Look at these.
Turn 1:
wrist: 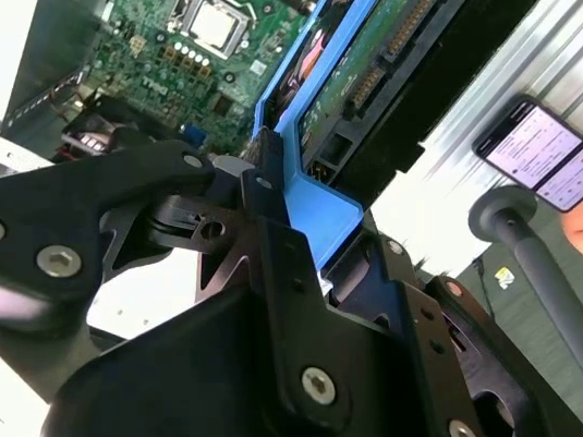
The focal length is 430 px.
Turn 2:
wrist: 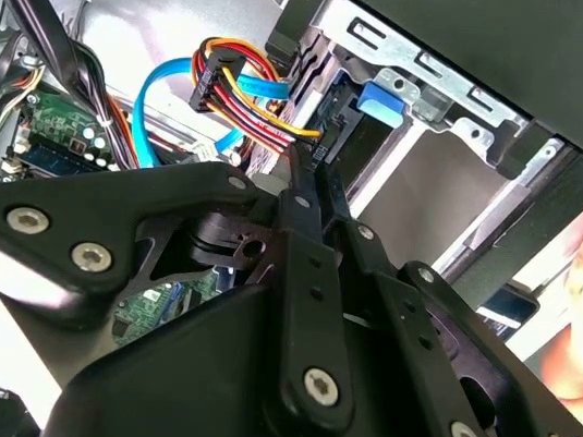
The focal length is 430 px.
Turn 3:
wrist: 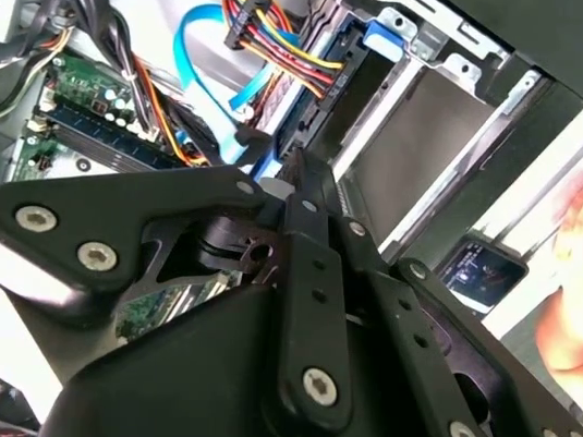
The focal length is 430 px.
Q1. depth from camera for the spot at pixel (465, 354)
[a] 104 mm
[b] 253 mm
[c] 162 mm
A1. a

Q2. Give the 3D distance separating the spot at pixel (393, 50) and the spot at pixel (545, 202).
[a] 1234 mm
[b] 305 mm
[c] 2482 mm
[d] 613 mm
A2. b

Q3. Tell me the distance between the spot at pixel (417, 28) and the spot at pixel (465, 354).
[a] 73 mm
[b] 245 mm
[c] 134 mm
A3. c

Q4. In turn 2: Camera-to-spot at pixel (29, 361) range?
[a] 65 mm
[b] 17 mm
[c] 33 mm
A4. a

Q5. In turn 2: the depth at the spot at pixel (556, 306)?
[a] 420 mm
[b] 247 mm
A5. a

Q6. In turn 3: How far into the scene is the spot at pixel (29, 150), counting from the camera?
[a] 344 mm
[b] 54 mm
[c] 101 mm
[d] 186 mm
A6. a

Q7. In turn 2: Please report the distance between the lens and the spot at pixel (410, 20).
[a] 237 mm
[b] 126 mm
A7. b

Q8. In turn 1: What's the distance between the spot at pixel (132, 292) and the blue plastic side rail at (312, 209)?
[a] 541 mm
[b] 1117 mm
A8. a

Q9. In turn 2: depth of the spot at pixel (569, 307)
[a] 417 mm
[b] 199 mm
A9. a

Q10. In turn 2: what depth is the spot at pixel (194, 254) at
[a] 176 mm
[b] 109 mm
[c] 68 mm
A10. b

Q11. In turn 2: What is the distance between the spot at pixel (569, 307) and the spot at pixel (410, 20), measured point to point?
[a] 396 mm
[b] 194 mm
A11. a

